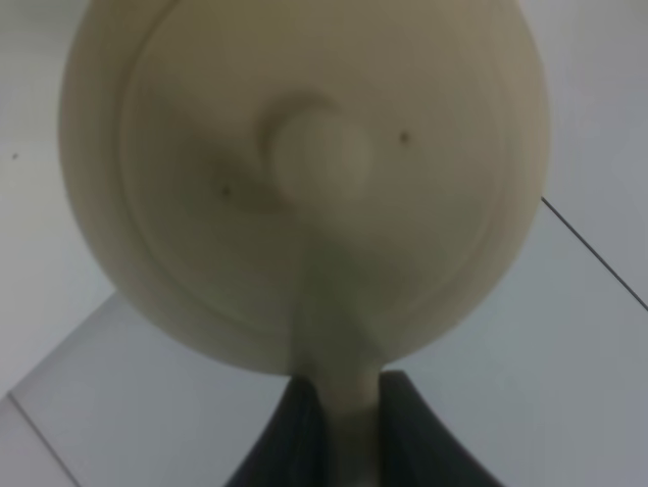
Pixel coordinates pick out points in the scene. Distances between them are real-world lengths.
I want to know how far the point at <610, 221> is from the point at <51, 407>. A rough figure will do.

Around 46 cm.

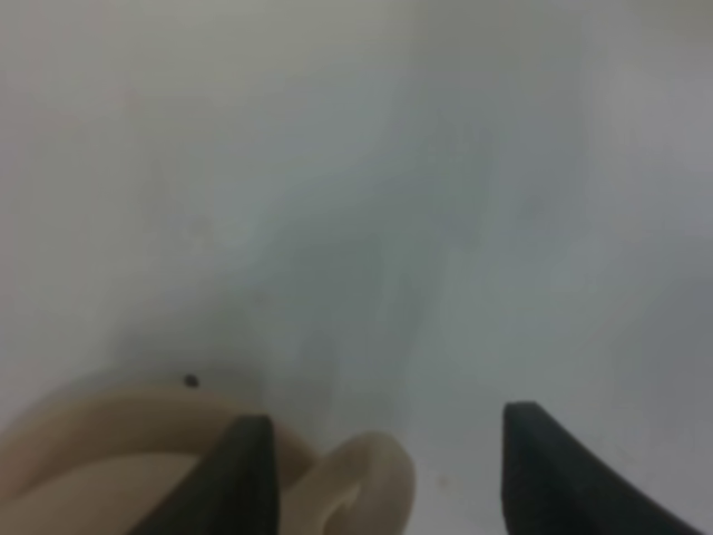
I want to know how far the point at <87, 76> is from the point at <700, 255>. A rough figure will do.

Around 16 cm.

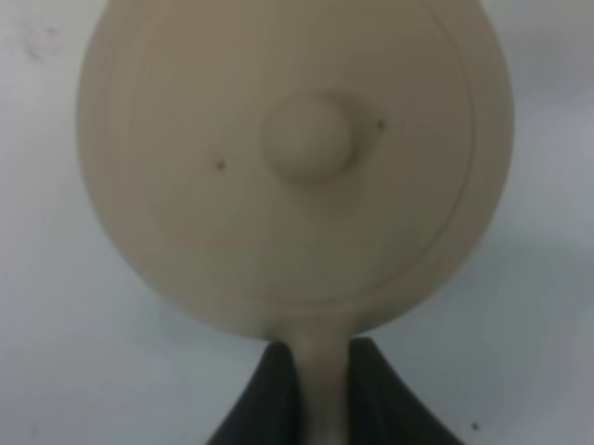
I want to know how far the point at <205, 413> is from the point at <29, 168>. A rough figure will do.

Around 10 cm.

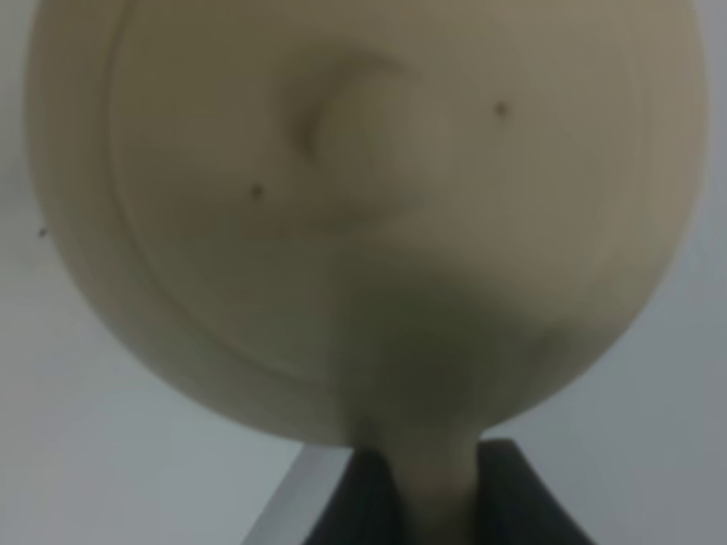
I want to know how far the point at <83, 454> is from the point at <220, 540>. A rough figure will do.

Around 20 cm.

